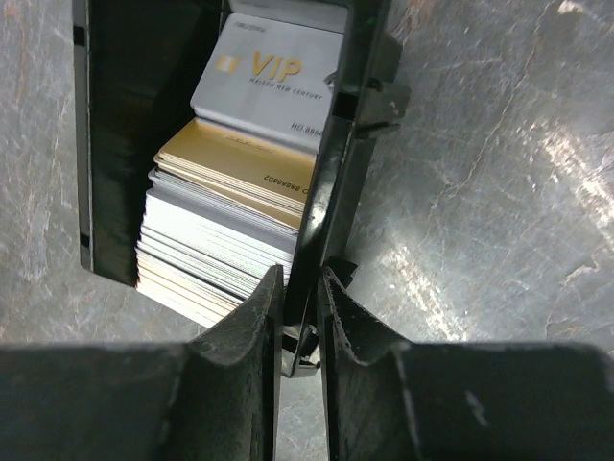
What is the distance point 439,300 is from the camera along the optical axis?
19.7 cm

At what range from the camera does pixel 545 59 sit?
0.150m

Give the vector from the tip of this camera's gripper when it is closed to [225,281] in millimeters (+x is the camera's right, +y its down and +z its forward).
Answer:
(-35, 6, 27)

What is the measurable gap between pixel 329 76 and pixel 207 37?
6.8 centimetres

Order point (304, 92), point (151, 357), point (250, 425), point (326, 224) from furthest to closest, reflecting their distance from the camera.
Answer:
point (304, 92) > point (326, 224) > point (250, 425) > point (151, 357)

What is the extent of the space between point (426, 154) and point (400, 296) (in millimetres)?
77

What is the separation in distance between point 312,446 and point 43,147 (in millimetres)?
308

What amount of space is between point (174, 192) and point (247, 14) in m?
0.095

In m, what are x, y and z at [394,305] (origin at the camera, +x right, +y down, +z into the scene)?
(0.050, 0.041, 0.209)

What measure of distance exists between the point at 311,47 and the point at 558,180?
0.124 m

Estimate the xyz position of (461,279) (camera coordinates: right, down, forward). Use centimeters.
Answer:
(7.9, 2.4, 18.9)

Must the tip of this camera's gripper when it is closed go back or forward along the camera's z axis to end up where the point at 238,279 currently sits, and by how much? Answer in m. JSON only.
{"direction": "forward", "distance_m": 0.024}

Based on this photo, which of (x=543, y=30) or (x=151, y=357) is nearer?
(x=151, y=357)

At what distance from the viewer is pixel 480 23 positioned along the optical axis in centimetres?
15.5

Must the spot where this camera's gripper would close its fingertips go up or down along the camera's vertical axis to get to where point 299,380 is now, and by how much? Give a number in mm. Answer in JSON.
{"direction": "down", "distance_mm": 83}

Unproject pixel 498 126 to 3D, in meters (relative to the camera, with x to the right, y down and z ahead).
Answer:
(0.084, -0.046, 0.163)

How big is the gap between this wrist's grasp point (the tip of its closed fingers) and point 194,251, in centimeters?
5.8

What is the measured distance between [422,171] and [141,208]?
5.56 inches

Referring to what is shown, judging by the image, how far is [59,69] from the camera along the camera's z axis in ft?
0.863

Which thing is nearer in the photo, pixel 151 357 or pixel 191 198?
pixel 151 357

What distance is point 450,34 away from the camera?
0.527 feet

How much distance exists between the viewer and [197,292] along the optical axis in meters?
0.183

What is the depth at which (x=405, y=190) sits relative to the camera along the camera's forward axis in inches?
7.41

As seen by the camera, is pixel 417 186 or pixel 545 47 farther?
pixel 417 186

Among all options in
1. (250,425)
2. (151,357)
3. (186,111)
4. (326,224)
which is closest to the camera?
(151,357)

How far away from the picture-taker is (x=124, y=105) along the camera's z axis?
6.50 inches

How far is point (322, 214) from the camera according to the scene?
0.129 meters
